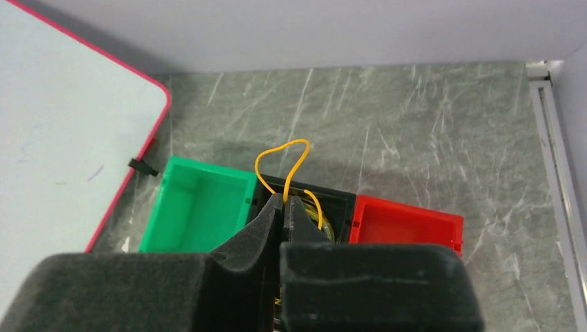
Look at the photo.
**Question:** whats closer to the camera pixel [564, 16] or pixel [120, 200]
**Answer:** pixel [564, 16]

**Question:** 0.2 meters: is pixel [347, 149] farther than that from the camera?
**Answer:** yes

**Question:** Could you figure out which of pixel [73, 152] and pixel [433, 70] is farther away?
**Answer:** pixel [433, 70]

